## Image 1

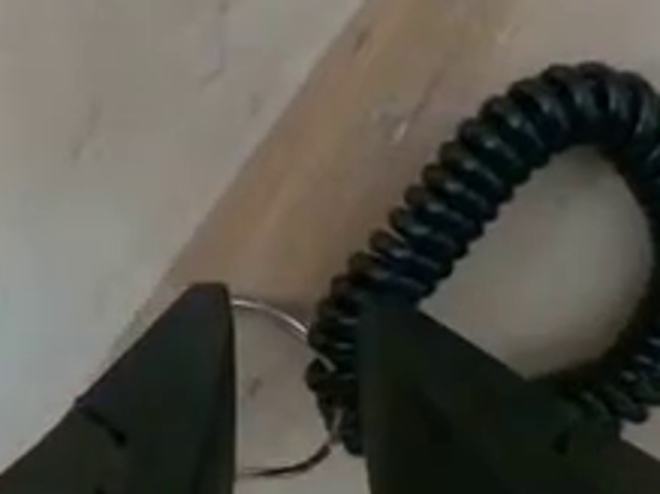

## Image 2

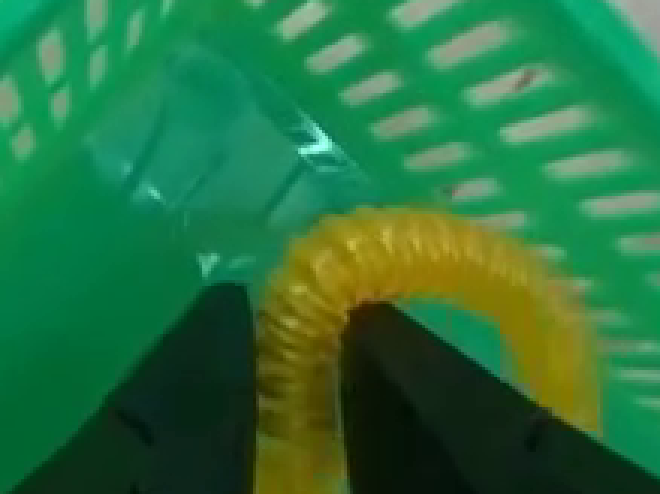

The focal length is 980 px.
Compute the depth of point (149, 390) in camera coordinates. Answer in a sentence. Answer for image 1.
Relative to the camera, point (149, 390) sits at a depth of 0.080m.

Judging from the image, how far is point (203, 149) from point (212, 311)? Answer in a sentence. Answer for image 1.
The actual distance between point (203, 149) and point (212, 311) is close to 0.026m.

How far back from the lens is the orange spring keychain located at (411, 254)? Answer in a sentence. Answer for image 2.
The picture puts the orange spring keychain located at (411, 254) at a depth of 0.111m.

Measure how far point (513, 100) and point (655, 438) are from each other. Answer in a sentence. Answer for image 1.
The Euclidean distance from point (513, 100) to point (655, 438) measures 0.061m.

